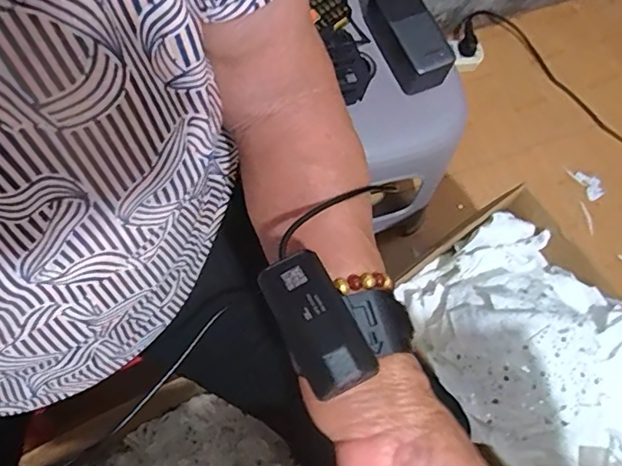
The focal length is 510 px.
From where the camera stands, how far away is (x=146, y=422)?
59.5cm

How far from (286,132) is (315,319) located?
0.125 meters

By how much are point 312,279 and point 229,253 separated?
17.6cm

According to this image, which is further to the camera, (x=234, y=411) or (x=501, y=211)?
(x=501, y=211)

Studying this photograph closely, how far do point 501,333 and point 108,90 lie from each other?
53.1cm

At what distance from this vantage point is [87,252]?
0.265 meters

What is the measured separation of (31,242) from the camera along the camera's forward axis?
22.6cm

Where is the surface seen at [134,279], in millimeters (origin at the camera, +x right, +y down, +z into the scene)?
(-112, 29, 315)

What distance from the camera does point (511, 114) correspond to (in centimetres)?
97.1

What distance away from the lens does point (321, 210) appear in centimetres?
29.4

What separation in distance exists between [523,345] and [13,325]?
0.522 meters

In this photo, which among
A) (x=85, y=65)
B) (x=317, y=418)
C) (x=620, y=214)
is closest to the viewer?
(x=85, y=65)

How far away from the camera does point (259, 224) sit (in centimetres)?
32.1

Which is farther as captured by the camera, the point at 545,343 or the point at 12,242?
the point at 545,343

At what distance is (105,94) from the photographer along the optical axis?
198 millimetres

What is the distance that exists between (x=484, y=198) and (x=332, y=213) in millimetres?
711

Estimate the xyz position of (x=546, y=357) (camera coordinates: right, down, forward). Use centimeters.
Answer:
(25.8, 13.9, 59.3)

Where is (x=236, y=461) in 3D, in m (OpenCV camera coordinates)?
(-0.088, 0.262, 0.577)

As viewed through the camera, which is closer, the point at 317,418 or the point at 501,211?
the point at 317,418

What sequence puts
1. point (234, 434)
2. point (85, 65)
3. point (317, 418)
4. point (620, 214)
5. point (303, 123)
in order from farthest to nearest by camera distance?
point (620, 214) > point (234, 434) > point (303, 123) > point (317, 418) > point (85, 65)

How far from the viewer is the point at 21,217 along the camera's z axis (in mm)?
212

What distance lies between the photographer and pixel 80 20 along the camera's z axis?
0.559 feet

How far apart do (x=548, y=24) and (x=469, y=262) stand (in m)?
0.613
